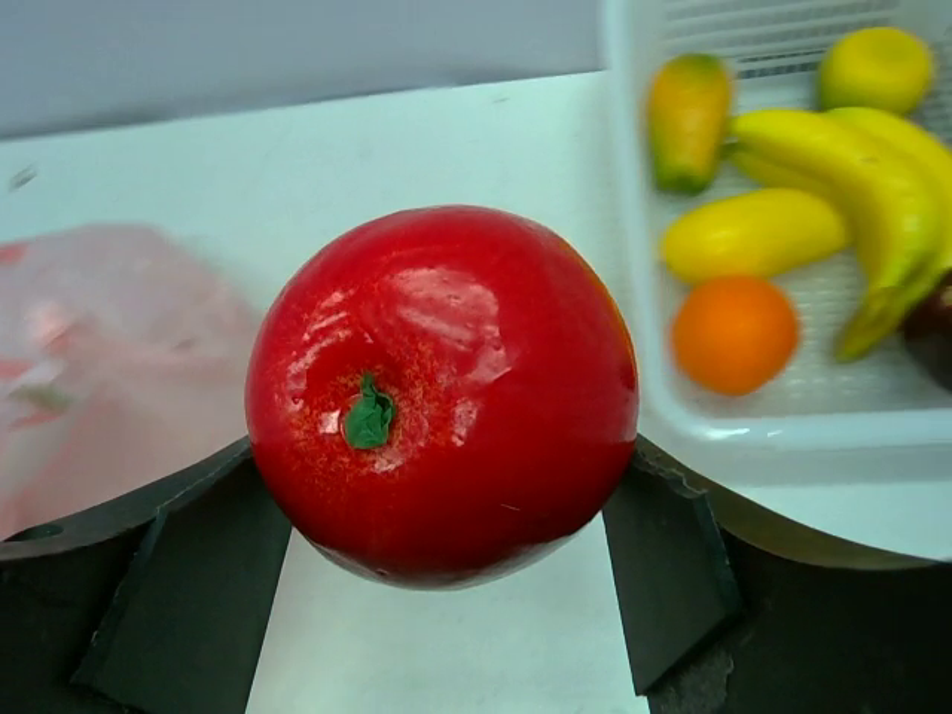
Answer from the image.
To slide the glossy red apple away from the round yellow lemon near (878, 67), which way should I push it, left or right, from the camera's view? left
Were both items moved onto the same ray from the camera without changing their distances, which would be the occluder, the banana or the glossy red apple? the glossy red apple
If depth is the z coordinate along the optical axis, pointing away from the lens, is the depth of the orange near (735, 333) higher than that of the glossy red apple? yes
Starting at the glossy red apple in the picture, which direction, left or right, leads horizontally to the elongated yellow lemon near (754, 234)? right
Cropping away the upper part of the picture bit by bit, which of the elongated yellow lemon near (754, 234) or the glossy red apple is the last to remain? the glossy red apple
